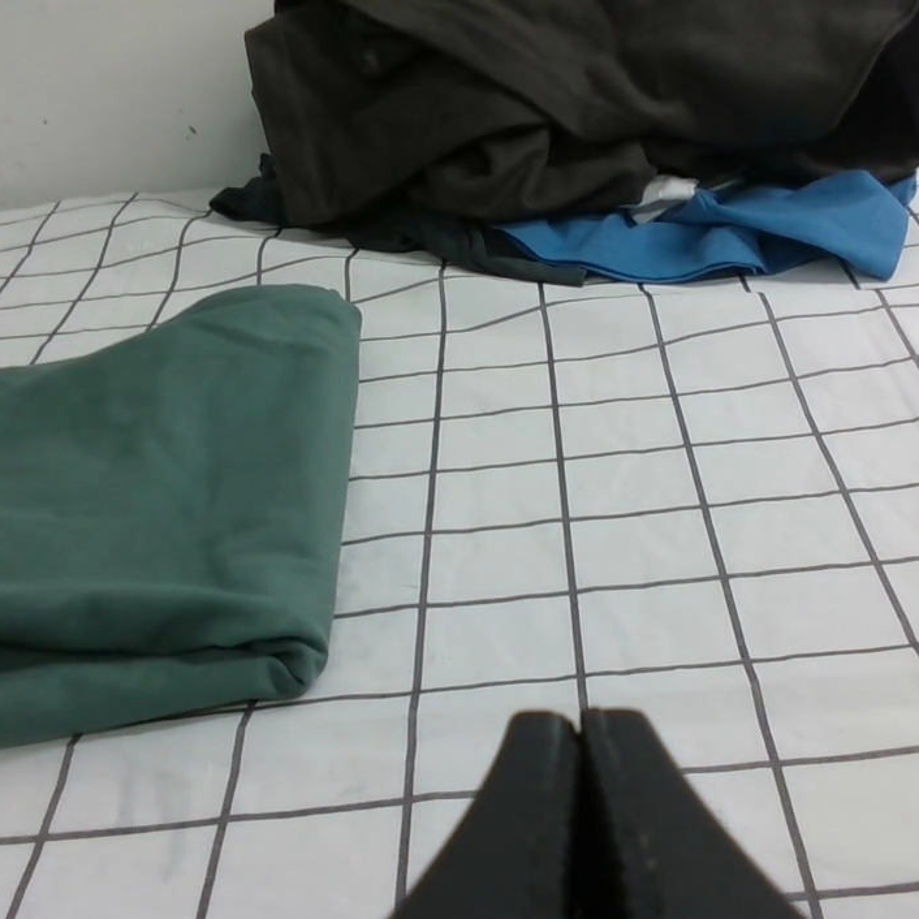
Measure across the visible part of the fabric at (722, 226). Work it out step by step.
Actual size ≈ 19.4 cm
Edges: (503, 229), (906, 224)
Apparent size = sqrt((906 - 503)^2 + (229 - 224)^2) = 403 px
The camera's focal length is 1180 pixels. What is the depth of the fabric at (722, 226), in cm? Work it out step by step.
Depth = focal length * actual size / apparent size = 1180 * 19.4 / 403 = 56.8 cm
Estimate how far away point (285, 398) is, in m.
0.45
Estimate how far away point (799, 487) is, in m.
0.41
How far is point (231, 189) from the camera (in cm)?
69.8
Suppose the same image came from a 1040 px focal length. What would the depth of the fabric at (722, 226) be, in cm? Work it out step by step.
Depth = focal length * actual size / apparent size = 1040 * 19.4 / 403 = 50.1 cm
